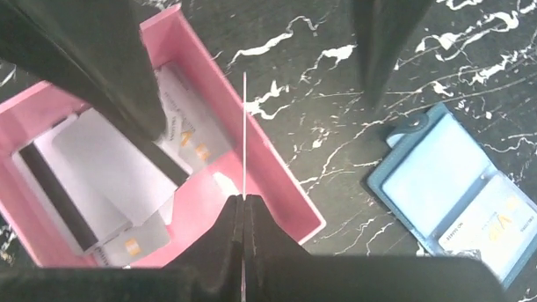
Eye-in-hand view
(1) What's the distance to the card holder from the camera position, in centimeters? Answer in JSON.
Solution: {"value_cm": 32.6}
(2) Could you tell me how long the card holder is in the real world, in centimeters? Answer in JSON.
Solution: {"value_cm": 16.4}
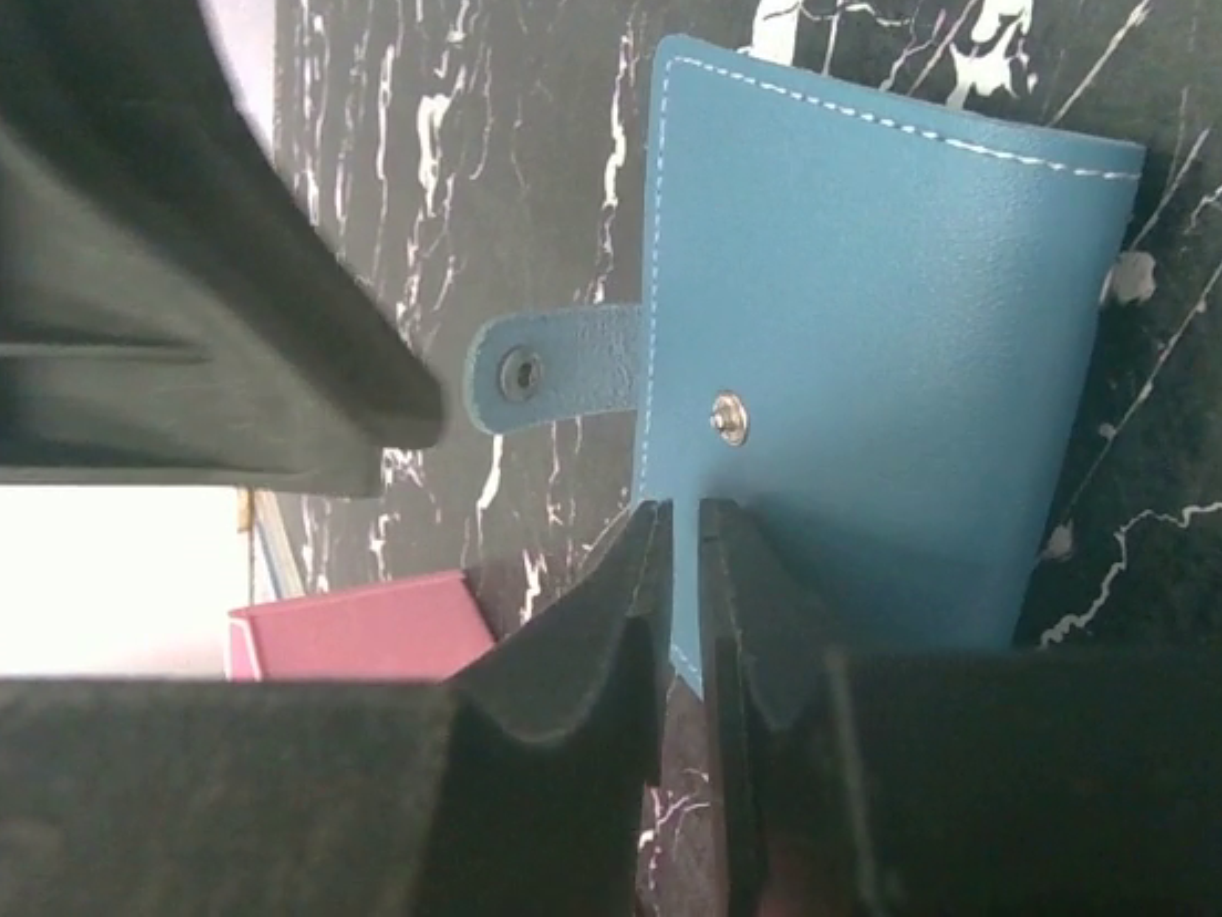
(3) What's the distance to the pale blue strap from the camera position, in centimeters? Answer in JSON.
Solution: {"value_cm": 16.3}
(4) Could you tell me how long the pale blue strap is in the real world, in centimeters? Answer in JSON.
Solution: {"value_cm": 3.0}
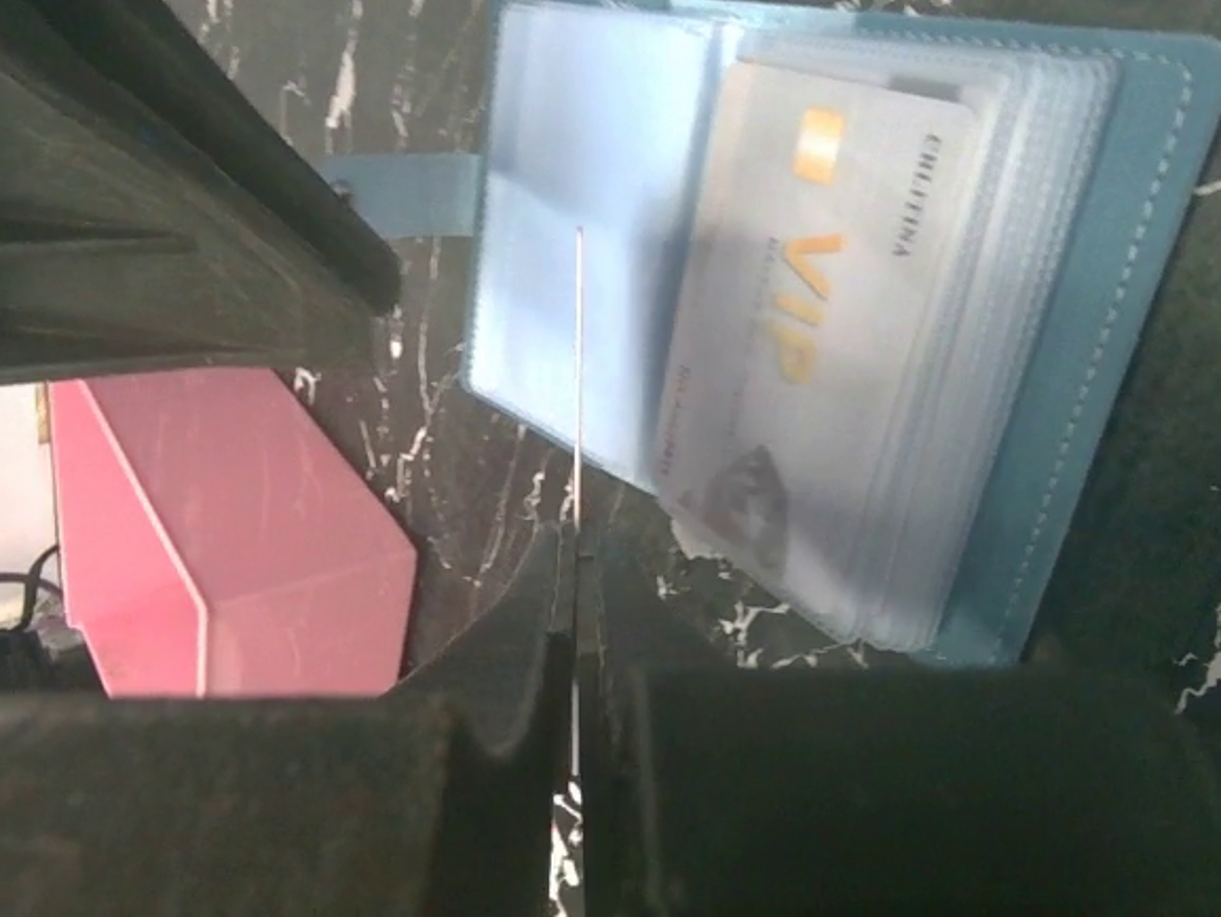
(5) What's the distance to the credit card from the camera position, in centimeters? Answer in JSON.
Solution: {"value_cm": 14.4}
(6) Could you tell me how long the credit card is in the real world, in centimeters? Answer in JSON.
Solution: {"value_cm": 8.7}
